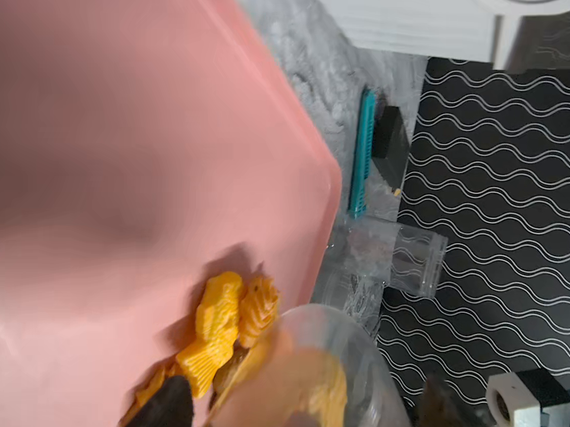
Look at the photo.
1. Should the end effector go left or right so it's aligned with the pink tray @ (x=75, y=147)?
Hmm, left.
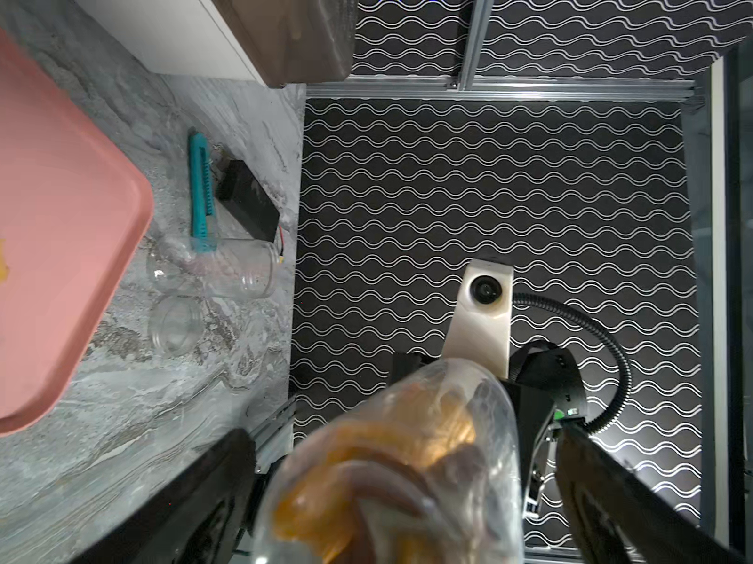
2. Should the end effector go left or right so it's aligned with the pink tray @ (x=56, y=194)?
Hmm, left.
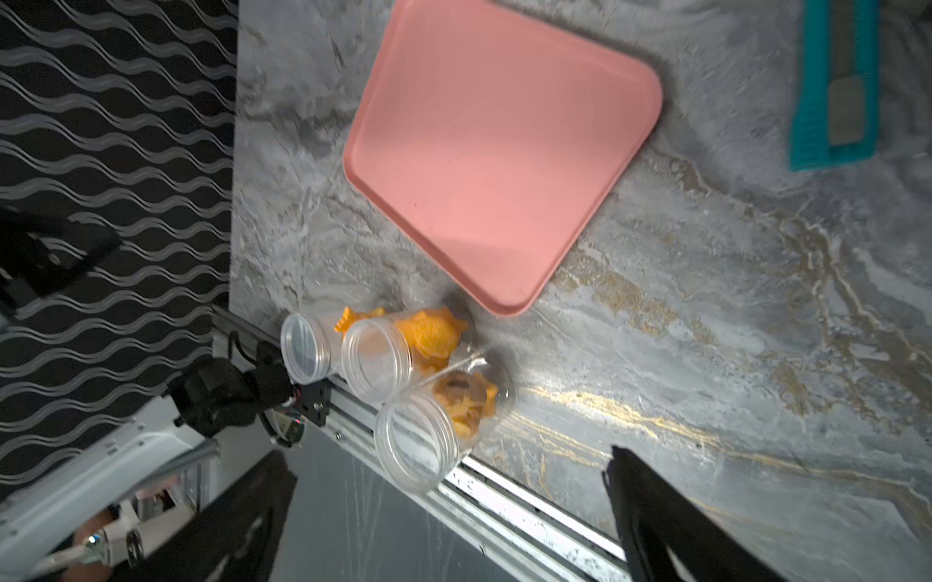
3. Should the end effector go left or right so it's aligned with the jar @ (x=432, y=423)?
Hmm, left.
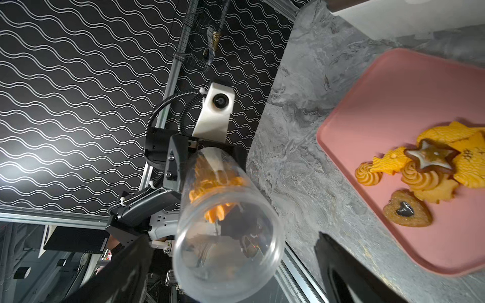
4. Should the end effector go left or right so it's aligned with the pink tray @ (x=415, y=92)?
Hmm, right.
